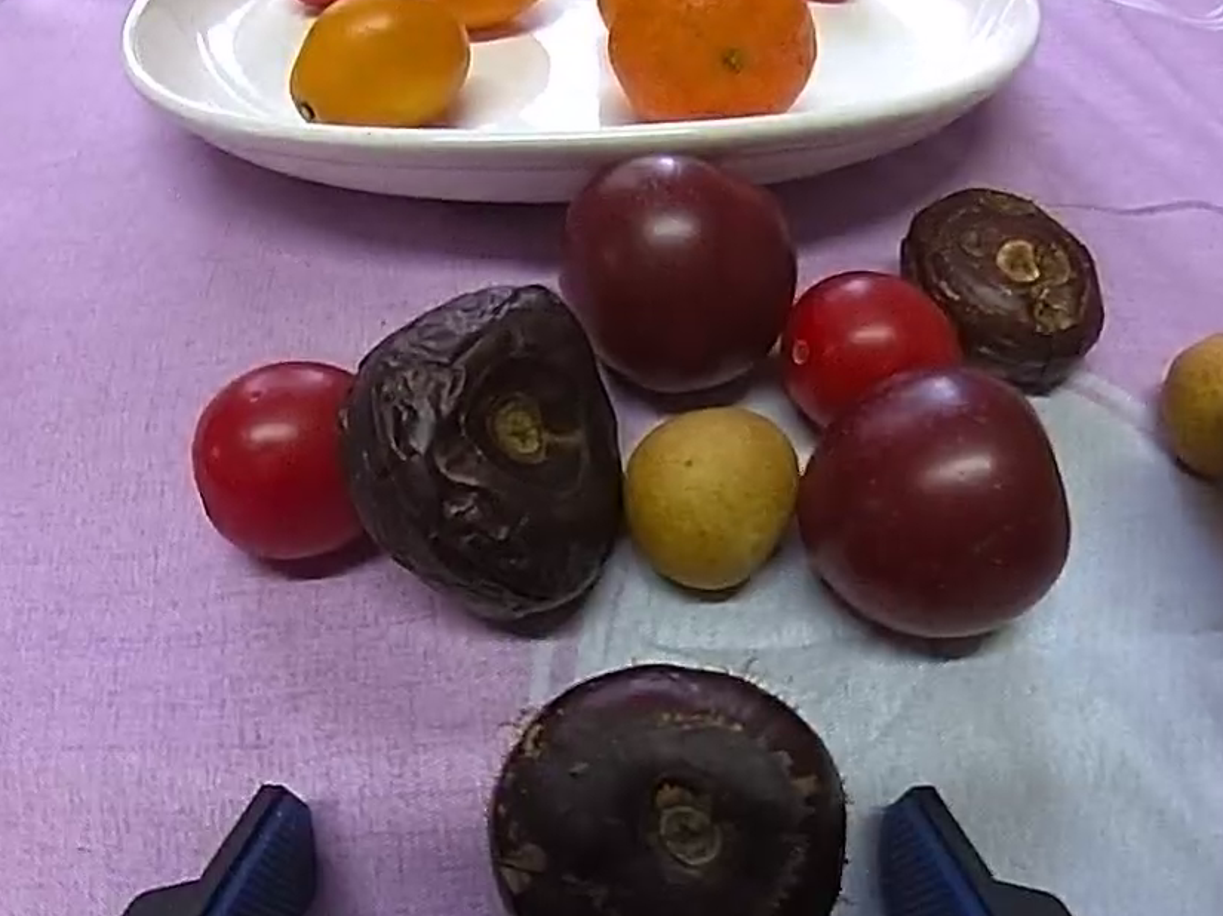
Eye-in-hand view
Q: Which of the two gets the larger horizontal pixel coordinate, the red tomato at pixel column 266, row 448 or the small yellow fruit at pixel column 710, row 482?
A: the small yellow fruit
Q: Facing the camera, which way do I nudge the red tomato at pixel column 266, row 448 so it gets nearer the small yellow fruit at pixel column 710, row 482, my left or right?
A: left
